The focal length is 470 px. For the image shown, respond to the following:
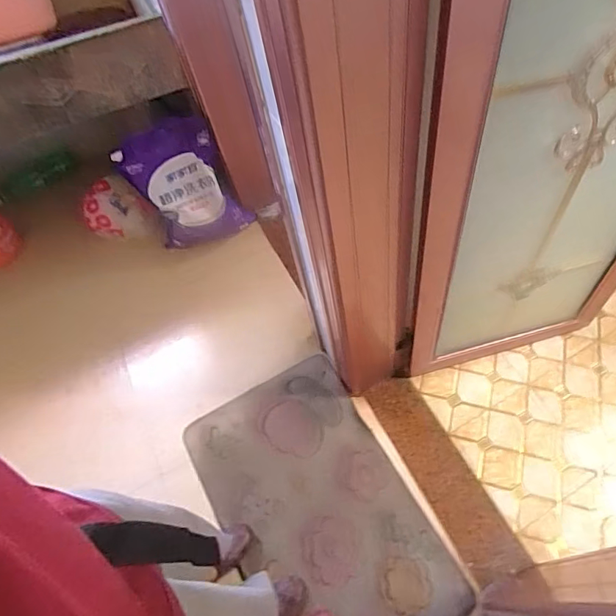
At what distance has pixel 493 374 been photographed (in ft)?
4.494

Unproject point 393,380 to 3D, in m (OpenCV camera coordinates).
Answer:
(0.271, 0.219, 1.403)

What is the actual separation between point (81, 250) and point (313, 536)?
1350mm

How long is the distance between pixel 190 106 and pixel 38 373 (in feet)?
3.098

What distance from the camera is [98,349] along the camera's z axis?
5.417ft

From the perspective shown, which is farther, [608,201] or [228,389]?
[228,389]

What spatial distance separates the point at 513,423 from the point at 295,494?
2.107 ft

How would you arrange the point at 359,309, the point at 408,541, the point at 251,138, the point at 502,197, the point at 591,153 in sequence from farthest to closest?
the point at 251,138 > the point at 359,309 > the point at 408,541 > the point at 502,197 > the point at 591,153

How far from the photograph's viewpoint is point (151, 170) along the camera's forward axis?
5.002 ft

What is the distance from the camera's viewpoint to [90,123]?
1374mm

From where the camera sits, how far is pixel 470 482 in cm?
123.5

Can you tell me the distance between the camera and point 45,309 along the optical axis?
6.048ft

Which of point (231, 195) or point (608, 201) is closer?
point (608, 201)

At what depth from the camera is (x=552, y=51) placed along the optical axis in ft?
1.991

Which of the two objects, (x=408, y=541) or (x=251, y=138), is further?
(x=251, y=138)

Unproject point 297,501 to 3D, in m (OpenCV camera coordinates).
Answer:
(-0.015, 0.510, 1.270)

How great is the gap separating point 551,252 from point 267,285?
3.143 feet

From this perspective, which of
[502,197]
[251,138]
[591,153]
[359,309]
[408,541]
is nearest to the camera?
[591,153]

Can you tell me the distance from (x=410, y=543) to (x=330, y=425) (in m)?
0.368

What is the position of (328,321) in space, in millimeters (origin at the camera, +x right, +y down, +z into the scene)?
(78, 41, 1450)

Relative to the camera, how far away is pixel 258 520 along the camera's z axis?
1.264m

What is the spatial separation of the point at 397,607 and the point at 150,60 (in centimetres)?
152.9

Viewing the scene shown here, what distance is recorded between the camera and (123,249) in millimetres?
1802
